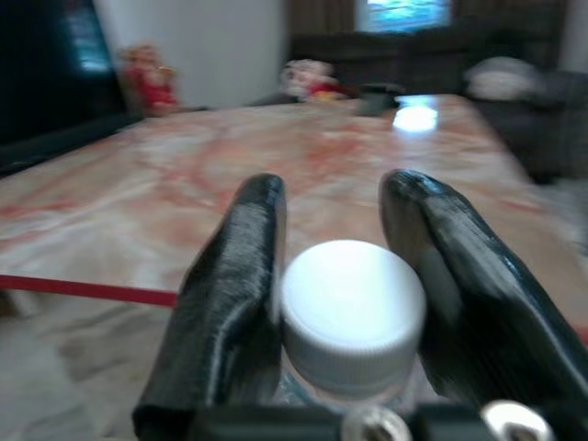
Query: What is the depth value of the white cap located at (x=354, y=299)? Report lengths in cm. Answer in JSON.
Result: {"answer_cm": 6.4}
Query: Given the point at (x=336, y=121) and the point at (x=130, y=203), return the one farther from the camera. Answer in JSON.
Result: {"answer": "point at (x=336, y=121)"}
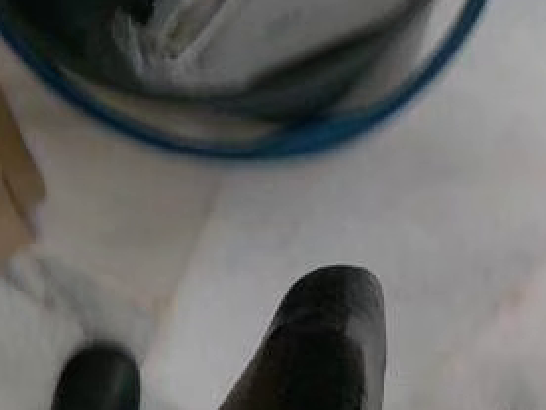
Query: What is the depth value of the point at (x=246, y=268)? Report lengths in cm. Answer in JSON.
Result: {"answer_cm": 68.1}
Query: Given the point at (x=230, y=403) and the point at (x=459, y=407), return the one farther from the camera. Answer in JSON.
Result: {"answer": "point at (x=459, y=407)"}
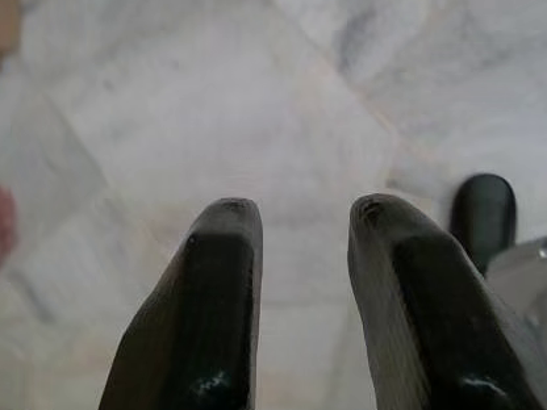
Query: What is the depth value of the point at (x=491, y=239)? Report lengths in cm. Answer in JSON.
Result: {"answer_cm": 57.9}
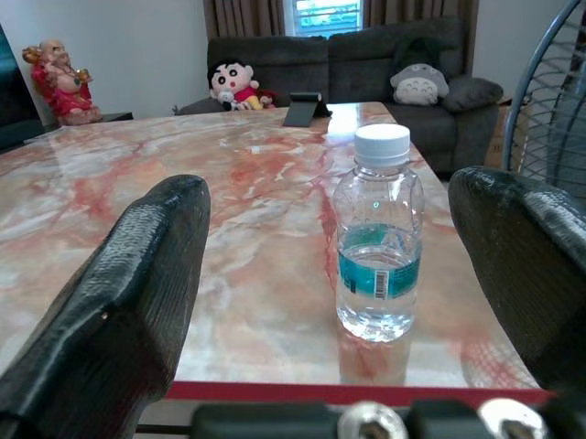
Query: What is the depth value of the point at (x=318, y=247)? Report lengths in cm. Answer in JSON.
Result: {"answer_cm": 35.0}
